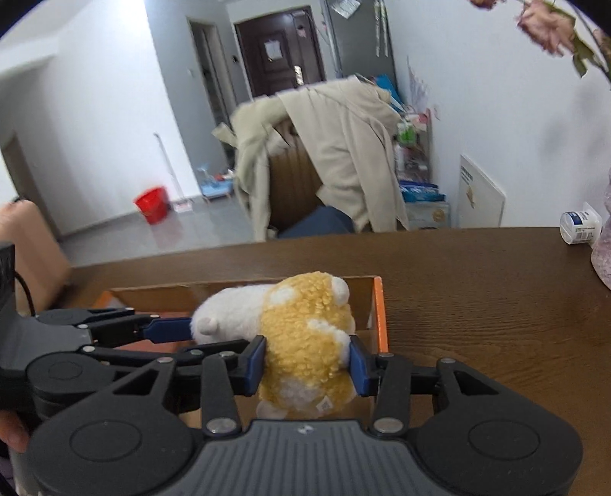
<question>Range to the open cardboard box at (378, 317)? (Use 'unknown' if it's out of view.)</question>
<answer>approx. 197 mm</answer>
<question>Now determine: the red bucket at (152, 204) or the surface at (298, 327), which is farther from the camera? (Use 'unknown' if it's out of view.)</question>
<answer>the red bucket at (152, 204)</answer>
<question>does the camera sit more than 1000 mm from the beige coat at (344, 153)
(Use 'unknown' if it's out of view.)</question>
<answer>no</answer>
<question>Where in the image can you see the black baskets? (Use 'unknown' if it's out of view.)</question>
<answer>unknown</answer>
